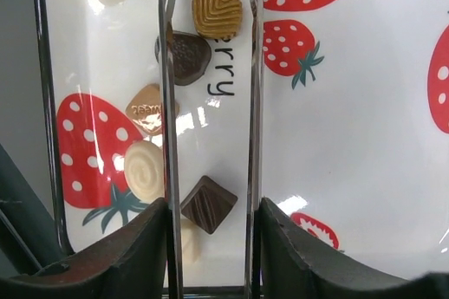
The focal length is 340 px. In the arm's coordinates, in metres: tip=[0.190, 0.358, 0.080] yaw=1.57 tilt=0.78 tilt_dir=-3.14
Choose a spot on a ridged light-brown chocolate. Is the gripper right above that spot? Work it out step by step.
Ridged light-brown chocolate: pixel (217, 9)
Spot straight below the gripper: (215, 183)
Gap right in the picture ≈ 0.000 m
Gap up in the picture ≈ 0.098 m
Picture right, in the arm's axes = (cos(yaw), sin(yaw)) = (cos(1.57), sin(1.57)) = (0.001, 1.000)
Picture up, in the arm's axes = (-sin(yaw), cos(yaw)) = (-1.000, 0.001)
Move = gap right · picture right + gap up · picture up = 0.000 · (0.001, 1.000) + 0.098 · (-1.000, 0.001) = (-0.098, 0.000) m
New position = tip + move = (0.190, 0.358) + (-0.098, 0.000) = (0.092, 0.358) m
Distance to move = √((-0.098)² + 0.000²) = 0.098 m
Lined up (within 0.02 m)? 0.098 ≥ 0.02, so no
